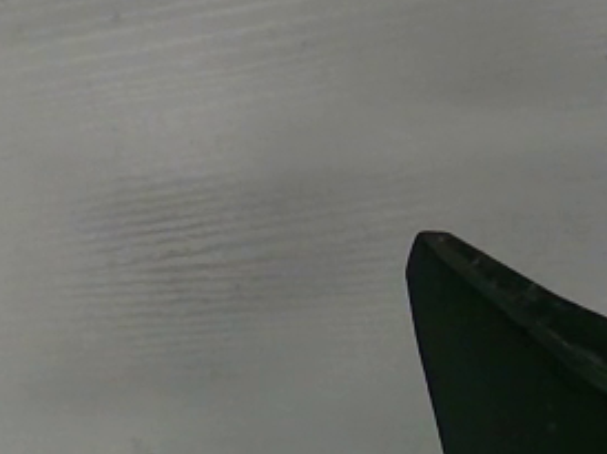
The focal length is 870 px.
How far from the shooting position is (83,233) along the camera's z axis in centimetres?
22.1

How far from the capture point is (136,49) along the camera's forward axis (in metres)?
0.201

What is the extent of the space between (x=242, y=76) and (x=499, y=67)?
0.059 meters

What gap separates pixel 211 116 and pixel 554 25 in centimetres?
8.1

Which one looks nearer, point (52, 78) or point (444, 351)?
point (444, 351)

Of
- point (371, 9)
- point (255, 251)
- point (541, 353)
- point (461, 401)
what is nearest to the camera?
point (541, 353)

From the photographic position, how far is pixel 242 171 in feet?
0.699

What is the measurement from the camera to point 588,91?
0.204m

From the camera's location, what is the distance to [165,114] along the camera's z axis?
20.7 cm

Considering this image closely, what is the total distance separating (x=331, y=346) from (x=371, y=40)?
0.081m

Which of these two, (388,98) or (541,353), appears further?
(388,98)

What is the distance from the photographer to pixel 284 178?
0.214m

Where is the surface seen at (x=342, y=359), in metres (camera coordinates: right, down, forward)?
(0.010, 0.035, 0.234)

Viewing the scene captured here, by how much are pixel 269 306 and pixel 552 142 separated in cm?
8.0

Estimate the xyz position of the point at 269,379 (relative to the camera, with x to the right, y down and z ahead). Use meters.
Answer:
(-0.010, 0.041, 0.237)

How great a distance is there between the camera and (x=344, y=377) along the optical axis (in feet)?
0.776

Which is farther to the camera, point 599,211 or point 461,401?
point 599,211

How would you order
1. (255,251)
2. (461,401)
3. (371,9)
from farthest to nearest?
(255,251), (371,9), (461,401)

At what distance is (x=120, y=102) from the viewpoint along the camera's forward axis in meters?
0.206

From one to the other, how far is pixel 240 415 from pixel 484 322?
0.136m

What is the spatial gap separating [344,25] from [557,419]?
0.123m

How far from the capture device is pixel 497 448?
0.114 meters

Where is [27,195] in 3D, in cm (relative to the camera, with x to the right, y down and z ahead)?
(-7.1, -0.8, 21.7)
